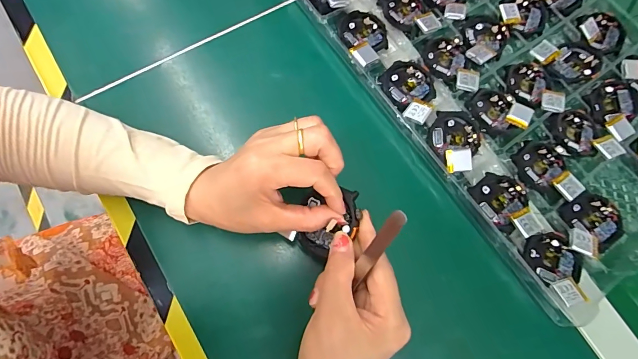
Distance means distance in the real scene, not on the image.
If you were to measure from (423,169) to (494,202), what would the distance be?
7.1cm

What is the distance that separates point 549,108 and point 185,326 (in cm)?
39.7

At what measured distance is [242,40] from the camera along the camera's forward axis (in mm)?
359

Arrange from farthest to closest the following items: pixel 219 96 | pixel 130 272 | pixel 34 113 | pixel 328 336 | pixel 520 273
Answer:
pixel 130 272, pixel 219 96, pixel 520 273, pixel 34 113, pixel 328 336

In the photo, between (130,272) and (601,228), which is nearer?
(601,228)

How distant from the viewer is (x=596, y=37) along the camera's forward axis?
0.388m

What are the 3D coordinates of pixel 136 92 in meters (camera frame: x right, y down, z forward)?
(-0.178, -0.085, 0.339)

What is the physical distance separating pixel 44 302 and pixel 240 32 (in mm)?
344

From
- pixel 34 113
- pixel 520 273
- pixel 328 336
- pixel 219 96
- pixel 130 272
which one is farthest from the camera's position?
pixel 130 272

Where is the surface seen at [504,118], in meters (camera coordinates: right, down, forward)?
(0.184, -0.060, 0.344)

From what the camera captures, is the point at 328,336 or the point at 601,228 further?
the point at 601,228

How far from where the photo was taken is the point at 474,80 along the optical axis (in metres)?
0.342

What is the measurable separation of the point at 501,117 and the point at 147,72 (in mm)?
354

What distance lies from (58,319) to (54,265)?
8.2 centimetres

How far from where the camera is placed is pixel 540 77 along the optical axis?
0.369m

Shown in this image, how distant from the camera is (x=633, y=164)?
1.160 feet

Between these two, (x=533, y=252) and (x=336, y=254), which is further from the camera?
(x=533, y=252)

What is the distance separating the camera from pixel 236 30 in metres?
0.361

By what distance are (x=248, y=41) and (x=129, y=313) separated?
0.347m

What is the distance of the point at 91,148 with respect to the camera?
26.6 centimetres

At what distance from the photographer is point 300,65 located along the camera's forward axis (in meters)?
0.357

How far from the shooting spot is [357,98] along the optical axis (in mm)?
345

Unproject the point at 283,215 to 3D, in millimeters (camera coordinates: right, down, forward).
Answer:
(-24, 25, 240)
